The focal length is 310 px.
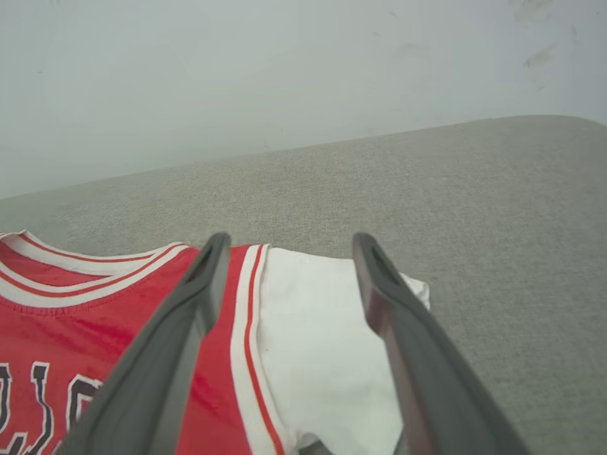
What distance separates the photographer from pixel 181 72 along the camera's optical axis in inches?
20.38

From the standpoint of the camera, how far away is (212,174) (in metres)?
0.400

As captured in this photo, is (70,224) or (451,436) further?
(70,224)

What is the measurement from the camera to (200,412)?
0.162 m

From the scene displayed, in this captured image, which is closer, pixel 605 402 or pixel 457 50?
pixel 605 402

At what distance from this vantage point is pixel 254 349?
0.624 ft

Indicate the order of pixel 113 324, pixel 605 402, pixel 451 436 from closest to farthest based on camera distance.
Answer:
pixel 451 436, pixel 605 402, pixel 113 324

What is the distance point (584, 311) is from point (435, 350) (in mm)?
183

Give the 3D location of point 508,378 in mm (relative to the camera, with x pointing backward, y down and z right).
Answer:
(-166, 80, 109)

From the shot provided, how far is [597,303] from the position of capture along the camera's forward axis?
0.187m

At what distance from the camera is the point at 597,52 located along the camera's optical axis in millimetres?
484

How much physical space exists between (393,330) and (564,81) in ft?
2.168

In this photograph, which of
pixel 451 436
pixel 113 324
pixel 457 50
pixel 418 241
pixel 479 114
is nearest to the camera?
pixel 451 436

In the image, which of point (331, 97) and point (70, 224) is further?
point (331, 97)

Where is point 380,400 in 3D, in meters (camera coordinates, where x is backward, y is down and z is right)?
(-0.160, 0.090, 0.039)

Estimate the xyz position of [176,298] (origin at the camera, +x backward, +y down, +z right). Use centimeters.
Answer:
(-7.7, 1.8, -3.3)

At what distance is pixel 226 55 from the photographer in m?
0.499

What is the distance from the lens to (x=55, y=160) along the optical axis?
630 mm

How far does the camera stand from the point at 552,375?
164mm

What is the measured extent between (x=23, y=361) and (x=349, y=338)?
215 mm

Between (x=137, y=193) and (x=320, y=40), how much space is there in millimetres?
364

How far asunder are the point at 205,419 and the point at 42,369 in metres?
0.120

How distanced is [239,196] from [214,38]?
0.318 meters
